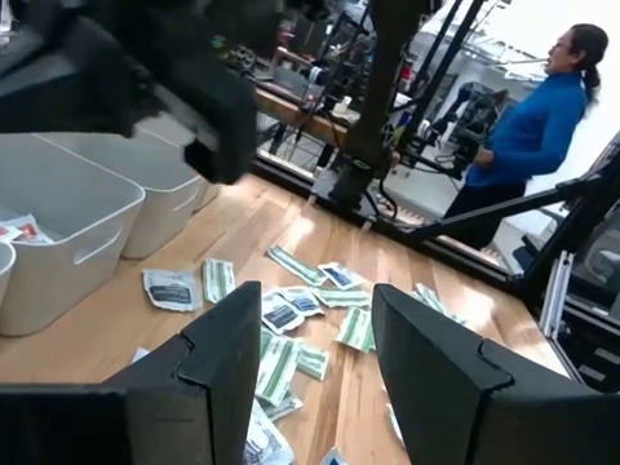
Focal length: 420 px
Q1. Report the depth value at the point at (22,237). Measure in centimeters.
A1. ~35.5 centimeters

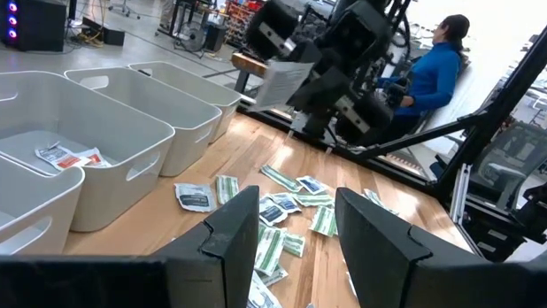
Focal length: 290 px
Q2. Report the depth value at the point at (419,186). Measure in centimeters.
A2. ~71.9 centimeters

